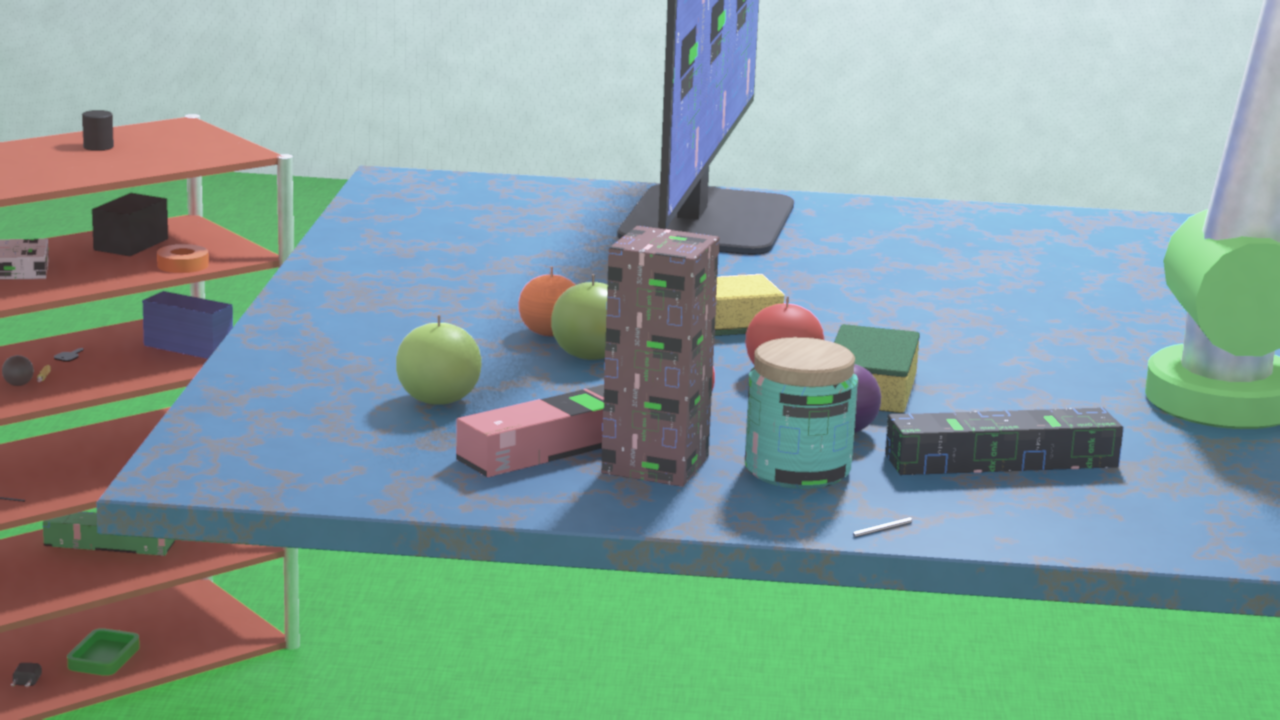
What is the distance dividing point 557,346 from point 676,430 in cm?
34.7

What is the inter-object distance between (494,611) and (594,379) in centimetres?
136.1

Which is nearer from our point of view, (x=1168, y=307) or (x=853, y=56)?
(x=1168, y=307)

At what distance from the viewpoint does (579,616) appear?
11.240ft

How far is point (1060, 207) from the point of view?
2.725 m

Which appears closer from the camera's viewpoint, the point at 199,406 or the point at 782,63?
the point at 199,406

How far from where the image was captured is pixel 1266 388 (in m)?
2.066

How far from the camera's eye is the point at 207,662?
322.7 cm

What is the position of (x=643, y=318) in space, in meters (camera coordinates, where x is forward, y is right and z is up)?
(1.863, 0.003, 0.033)

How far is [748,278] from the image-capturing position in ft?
7.541

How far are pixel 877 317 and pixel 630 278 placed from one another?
52.6 centimetres

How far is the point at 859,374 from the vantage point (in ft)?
6.553

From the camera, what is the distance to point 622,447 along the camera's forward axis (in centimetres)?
190.5

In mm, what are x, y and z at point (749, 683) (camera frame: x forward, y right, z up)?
(3248, 151, -447)

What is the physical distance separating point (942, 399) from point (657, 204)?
62.2 cm

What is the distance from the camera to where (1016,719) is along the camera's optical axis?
10.425ft

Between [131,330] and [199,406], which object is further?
[131,330]
